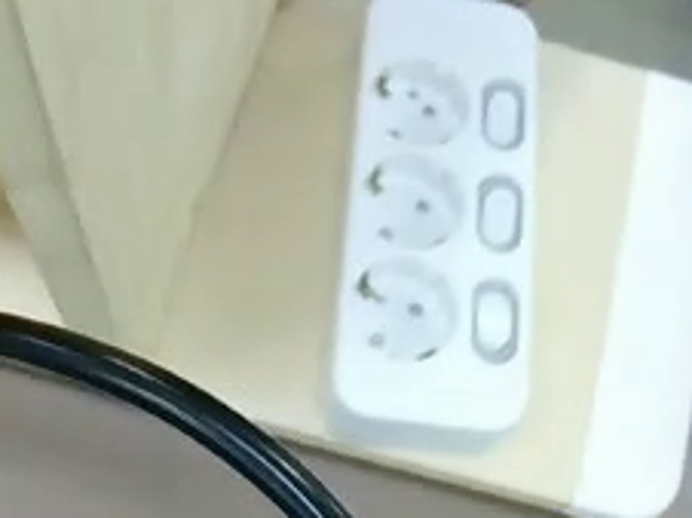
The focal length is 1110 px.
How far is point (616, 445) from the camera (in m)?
0.420
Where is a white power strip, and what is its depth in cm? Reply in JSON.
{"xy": [439, 274], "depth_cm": 39.0}
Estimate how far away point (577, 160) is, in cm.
45.8
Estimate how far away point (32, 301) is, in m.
0.388
